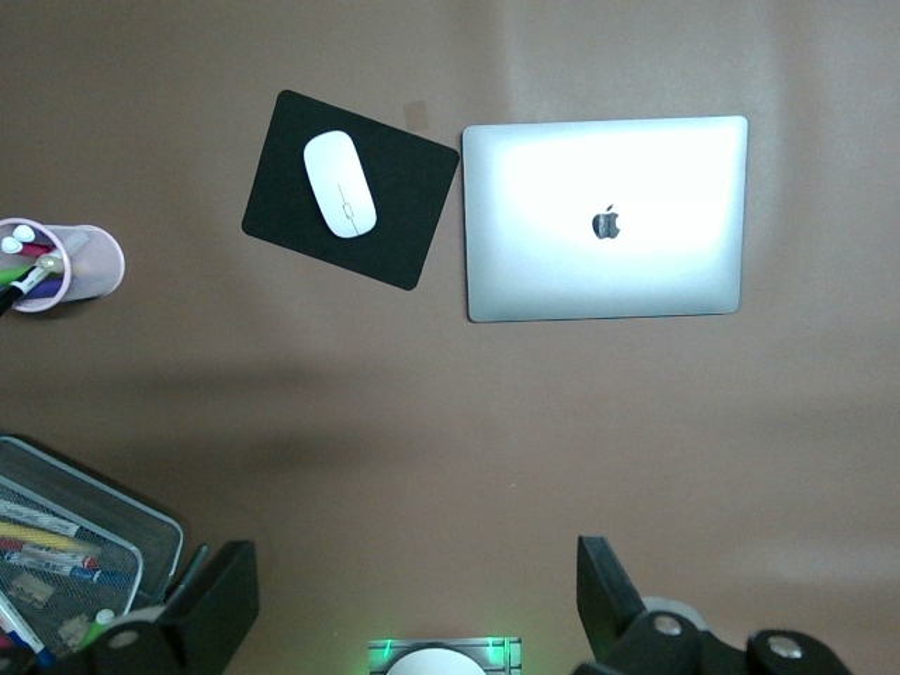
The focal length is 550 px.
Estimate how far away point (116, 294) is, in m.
0.627
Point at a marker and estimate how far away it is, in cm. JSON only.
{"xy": [26, 639], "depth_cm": 60.8}
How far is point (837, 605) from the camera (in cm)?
67.6
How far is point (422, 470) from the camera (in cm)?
65.7
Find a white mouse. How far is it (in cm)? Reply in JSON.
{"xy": [335, 175], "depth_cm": 57.6}
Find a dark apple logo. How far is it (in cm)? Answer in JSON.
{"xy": [605, 221], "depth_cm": 59.4}
